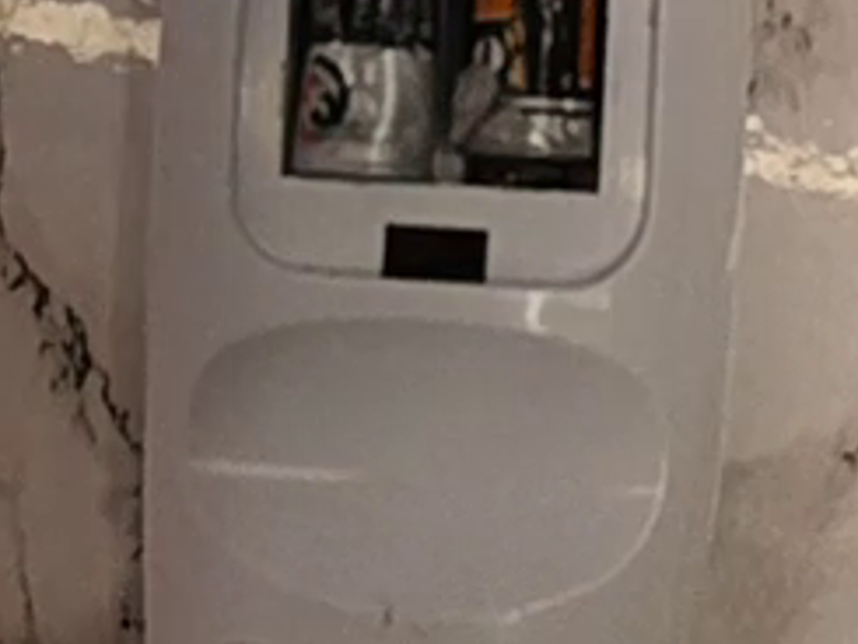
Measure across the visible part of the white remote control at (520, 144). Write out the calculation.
Physical size ≈ 4.2 cm
Endpoints: (154, 142), (742, 146)
Size in pixels = √((742 - 154)² + (146 - 142)²) = 588 px
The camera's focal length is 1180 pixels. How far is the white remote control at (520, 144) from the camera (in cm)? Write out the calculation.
Distance = focal length × physical size / size in pixels = 1180 × 4.2 / 588 = 8.4 cm
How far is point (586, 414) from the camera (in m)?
0.078
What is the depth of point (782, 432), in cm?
9.5
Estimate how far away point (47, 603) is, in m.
0.105
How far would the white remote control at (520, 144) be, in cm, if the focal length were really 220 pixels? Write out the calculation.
Distance = focal length × physical size / size in pixels = 220 × 4.2 / 588 = 1.6 cm
